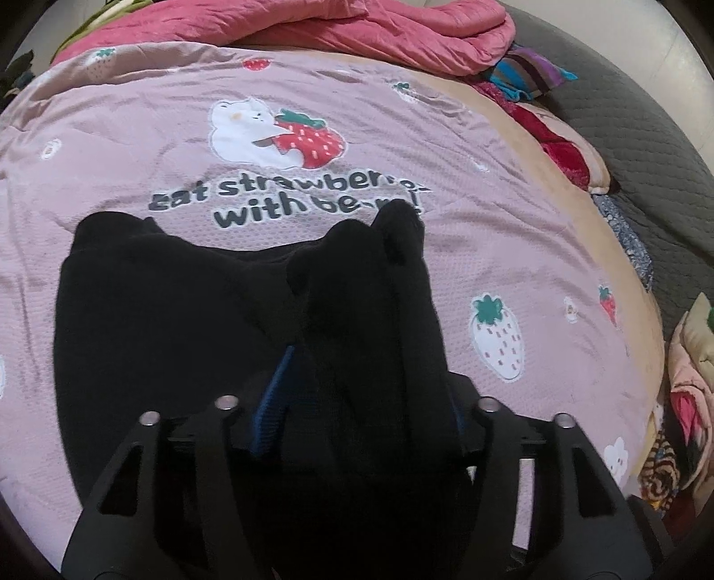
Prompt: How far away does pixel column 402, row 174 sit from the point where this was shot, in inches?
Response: 10.3 inches

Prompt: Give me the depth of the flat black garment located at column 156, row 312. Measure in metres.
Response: 0.121 metres

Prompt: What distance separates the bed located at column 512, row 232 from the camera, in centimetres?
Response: 27.2 centimetres

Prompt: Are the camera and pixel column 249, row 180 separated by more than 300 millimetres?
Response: no

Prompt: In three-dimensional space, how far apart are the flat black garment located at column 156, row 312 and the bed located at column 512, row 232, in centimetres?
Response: 33.3 centimetres

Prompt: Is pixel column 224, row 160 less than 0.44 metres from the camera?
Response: yes

